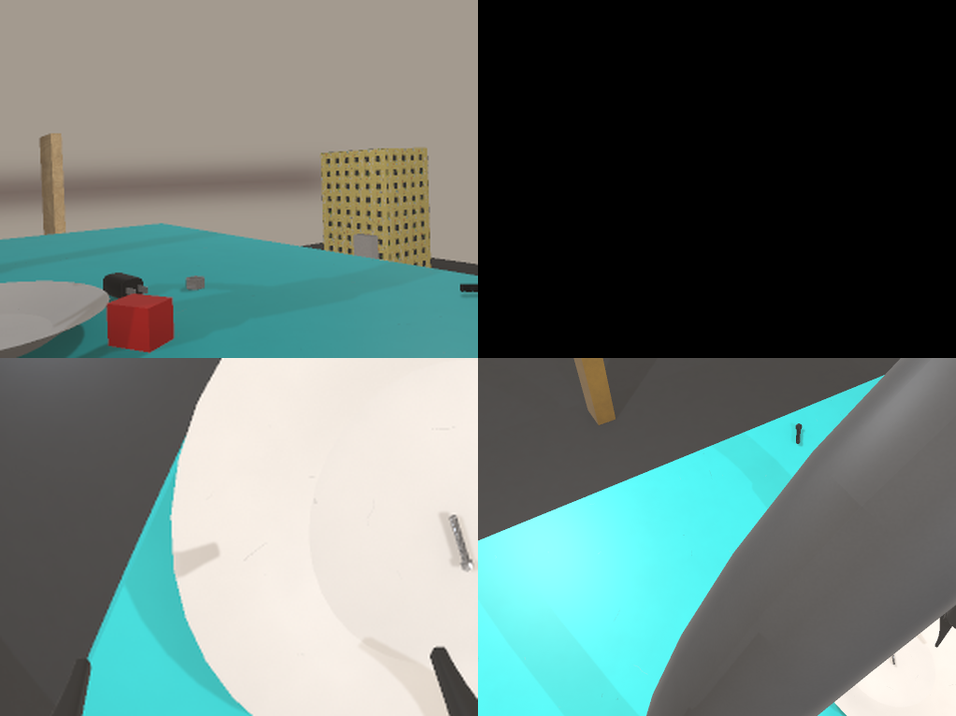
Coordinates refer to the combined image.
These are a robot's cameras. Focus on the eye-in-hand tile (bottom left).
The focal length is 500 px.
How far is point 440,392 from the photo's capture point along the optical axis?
154mm

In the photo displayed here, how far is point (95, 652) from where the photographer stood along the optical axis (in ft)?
0.661

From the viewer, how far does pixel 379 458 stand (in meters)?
0.163

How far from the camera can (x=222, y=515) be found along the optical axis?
16.0 cm

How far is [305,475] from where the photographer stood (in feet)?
0.541

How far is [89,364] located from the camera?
3.433ft
